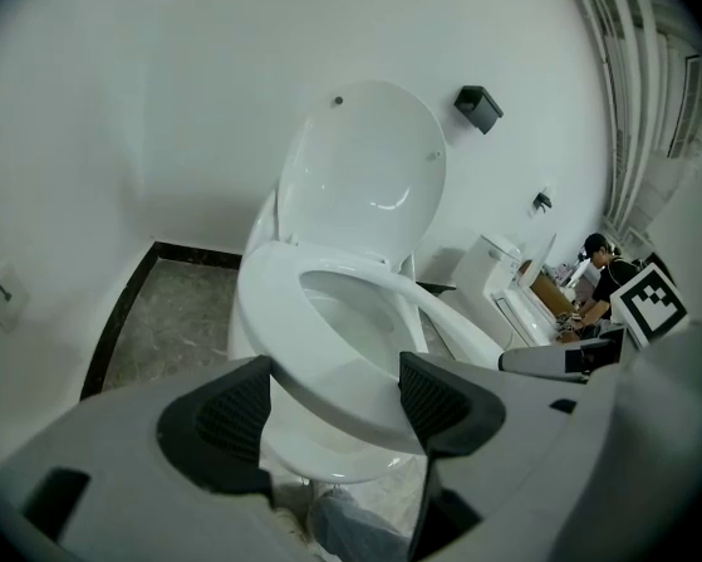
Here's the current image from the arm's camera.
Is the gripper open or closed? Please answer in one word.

Open

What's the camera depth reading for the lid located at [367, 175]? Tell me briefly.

About 37.2 cm from the camera.

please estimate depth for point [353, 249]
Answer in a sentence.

Its depth is about 45.6 cm.

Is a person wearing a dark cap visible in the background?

Yes, on the right.

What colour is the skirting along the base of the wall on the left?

Black

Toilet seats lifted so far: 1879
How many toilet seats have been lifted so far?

A total of 1879 toilet seats have been lifted so far.

